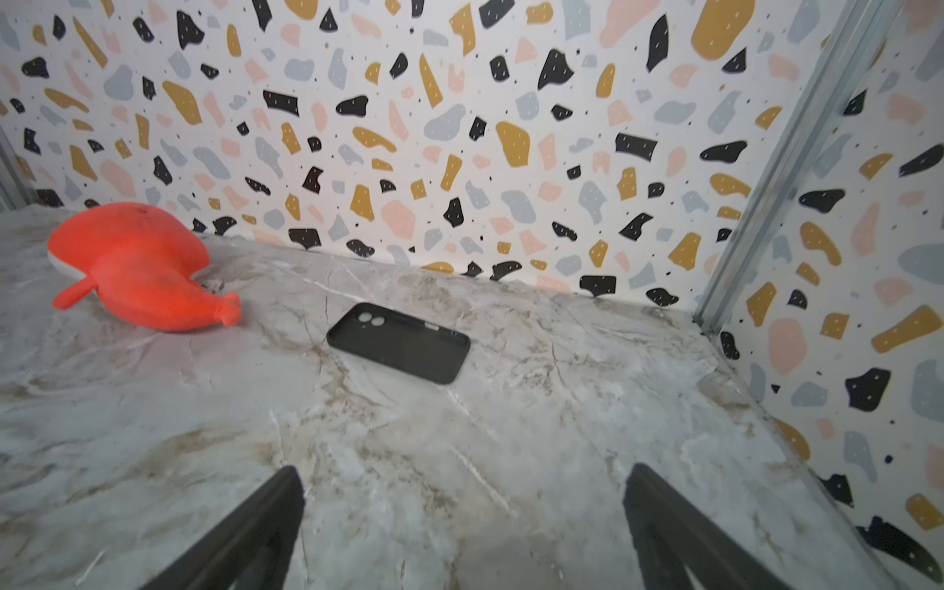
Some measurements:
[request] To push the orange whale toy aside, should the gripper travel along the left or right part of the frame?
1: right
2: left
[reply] 2
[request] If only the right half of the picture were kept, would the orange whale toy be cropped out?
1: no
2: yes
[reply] 2
